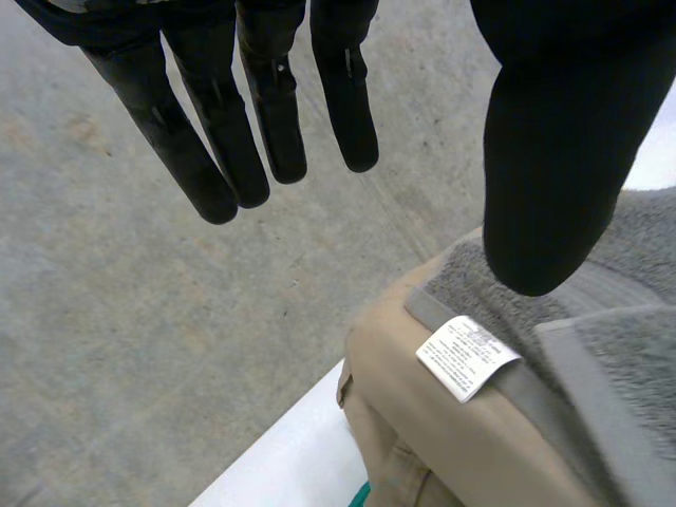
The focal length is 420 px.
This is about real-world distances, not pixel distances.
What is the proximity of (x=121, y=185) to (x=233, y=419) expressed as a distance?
317 millimetres

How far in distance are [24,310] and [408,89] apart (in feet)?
1.807

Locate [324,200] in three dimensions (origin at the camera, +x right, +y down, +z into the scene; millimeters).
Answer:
(-19, -76, 557)

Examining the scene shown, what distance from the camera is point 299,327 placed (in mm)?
553

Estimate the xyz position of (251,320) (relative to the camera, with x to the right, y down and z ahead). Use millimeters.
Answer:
(-111, 81, 530)

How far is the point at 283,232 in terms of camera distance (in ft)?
1.768

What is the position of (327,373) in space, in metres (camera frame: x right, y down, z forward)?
(-0.015, 0.160, 0.569)

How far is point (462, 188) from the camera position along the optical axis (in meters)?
0.631

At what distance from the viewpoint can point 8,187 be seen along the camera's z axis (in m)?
0.432

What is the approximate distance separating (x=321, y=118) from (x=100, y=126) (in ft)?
0.860

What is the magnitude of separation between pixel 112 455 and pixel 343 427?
10.83 inches

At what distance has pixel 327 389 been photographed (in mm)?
536

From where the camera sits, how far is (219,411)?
20.53 inches

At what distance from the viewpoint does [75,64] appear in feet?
1.472

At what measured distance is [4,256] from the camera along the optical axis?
1.424 feet

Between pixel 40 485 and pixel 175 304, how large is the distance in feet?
0.795

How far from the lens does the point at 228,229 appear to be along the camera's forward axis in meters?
0.514

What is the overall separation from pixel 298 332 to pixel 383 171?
0.253 metres
